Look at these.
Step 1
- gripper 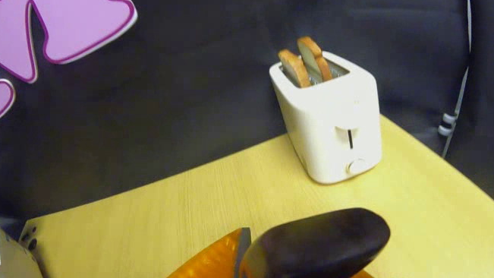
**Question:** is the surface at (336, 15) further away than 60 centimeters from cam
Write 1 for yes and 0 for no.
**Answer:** 0

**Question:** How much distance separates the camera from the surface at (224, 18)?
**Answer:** 32.2 centimeters

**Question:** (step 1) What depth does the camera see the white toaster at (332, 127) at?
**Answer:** 28.9 centimeters

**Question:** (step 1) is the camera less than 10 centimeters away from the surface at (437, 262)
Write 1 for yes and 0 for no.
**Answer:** 0

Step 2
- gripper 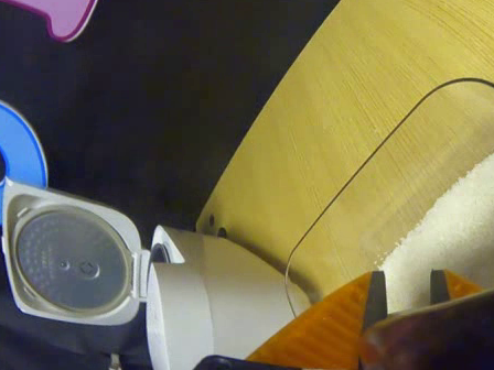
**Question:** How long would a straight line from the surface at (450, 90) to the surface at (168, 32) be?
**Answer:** 35.6 centimeters

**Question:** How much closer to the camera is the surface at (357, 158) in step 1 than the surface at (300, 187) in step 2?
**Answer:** 15.7 centimeters

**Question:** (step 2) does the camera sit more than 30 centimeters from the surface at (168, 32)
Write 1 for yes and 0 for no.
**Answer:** 1

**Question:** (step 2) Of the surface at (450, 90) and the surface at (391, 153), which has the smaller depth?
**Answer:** the surface at (450, 90)

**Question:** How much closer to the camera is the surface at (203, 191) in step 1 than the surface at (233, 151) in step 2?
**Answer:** 21.6 centimeters

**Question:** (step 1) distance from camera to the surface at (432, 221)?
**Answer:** 23.3 centimeters

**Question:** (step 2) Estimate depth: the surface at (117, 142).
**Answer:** 53.6 centimeters

